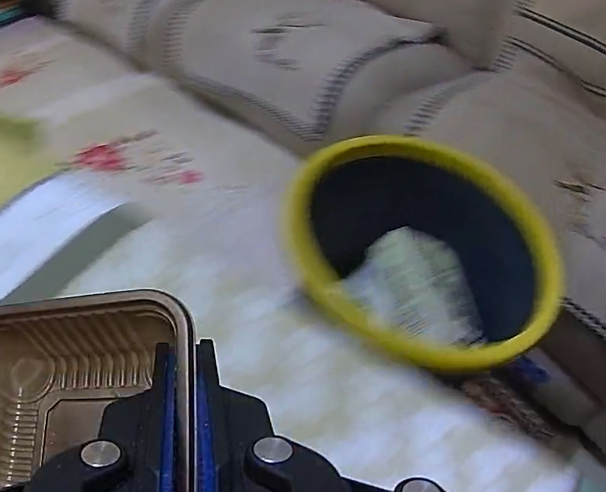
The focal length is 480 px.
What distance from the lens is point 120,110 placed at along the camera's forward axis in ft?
4.25

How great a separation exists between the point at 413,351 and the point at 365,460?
0.11 metres

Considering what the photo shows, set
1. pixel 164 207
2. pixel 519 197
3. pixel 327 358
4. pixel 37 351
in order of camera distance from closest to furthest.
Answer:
pixel 37 351
pixel 327 358
pixel 519 197
pixel 164 207

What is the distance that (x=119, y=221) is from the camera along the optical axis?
251 millimetres

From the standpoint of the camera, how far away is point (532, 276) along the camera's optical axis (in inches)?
14.71

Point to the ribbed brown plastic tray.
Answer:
[56,393]

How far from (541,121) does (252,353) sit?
0.96 meters

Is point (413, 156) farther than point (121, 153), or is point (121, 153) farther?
point (121, 153)

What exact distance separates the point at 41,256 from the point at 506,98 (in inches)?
40.22

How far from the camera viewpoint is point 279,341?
21.9cm

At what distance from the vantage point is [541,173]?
2.680ft

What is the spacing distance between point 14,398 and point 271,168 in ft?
3.53

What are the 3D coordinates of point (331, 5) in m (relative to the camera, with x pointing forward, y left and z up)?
(1.245, -0.115, 0.676)

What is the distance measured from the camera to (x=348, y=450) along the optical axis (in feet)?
0.61

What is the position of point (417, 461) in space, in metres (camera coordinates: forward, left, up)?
(0.185, -0.053, -0.089)

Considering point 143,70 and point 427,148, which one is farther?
point 143,70

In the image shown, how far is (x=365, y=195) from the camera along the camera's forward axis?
448 mm

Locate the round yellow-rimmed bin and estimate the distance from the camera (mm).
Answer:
[421, 244], 413 mm

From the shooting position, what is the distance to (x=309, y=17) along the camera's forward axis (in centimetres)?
113.5
